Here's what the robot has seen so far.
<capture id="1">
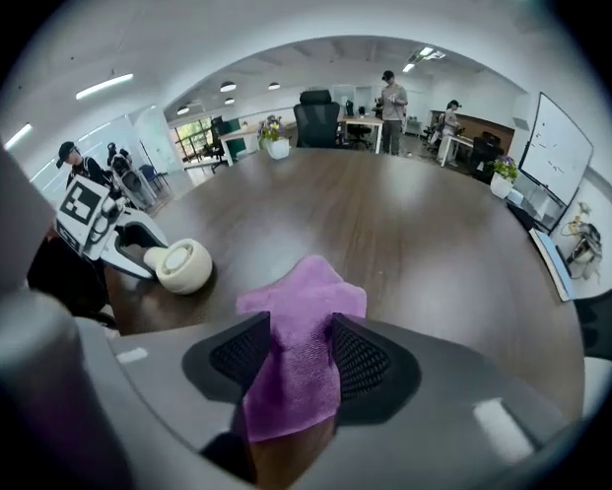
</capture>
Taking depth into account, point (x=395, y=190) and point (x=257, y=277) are 34 centimetres apart.
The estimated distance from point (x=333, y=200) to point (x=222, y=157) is 387 centimetres.
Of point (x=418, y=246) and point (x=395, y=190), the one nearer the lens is point (x=418, y=246).
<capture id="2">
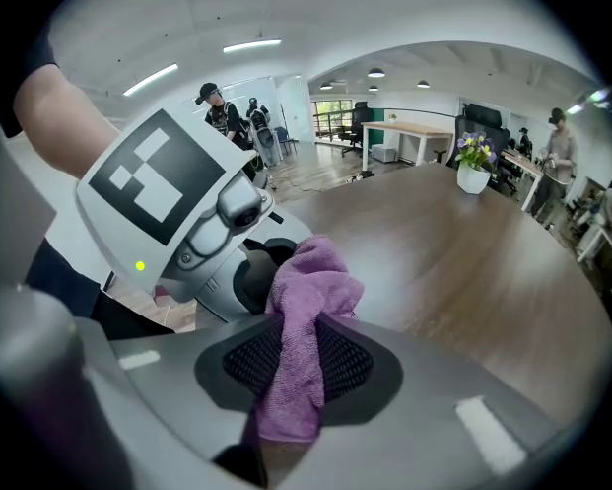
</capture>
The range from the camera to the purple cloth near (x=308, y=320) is 10 centimetres.
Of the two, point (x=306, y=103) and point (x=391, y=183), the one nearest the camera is point (x=391, y=183).
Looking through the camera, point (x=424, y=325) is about 12 centimetres away.
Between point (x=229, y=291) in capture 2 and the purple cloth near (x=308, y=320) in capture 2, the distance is 6 centimetres.
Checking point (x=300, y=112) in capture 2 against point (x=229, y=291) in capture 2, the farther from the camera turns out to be point (x=300, y=112) in capture 2.
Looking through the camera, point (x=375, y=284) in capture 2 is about 17 centimetres away.
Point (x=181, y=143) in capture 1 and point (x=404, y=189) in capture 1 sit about 612 centimetres from each other.
